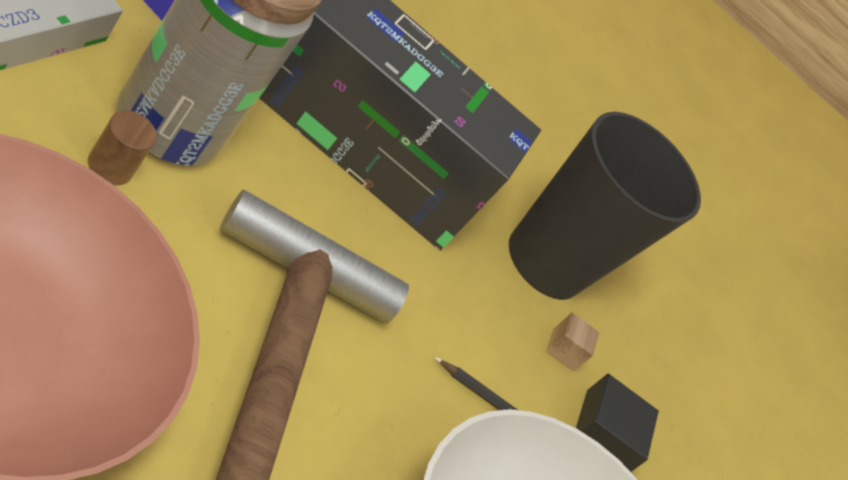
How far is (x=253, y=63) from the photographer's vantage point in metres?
0.69

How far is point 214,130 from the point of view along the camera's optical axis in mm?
727

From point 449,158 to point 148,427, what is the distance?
27.5cm

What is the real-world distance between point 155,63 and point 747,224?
54.6 centimetres

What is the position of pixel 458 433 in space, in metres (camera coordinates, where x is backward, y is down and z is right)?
(-0.674, 0.099, 0.018)

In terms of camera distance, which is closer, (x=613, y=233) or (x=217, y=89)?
(x=217, y=89)

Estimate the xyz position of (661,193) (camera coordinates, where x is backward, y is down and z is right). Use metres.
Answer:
(-0.856, -0.030, 0.155)

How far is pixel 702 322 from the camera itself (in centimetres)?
94.6

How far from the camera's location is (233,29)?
67.1 cm

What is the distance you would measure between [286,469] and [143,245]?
0.441 feet

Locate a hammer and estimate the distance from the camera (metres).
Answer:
[293, 322], 0.693 metres

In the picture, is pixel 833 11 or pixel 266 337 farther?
pixel 833 11

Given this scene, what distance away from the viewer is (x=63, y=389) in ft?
2.03

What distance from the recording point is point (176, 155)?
736mm

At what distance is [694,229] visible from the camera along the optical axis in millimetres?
1014

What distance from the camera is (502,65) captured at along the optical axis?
1.00 metres

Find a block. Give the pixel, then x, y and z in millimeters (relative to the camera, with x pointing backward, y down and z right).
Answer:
(572, 342), at (-819, 64, 93)

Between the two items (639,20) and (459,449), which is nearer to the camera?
(459,449)

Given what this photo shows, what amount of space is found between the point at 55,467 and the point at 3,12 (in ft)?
0.88
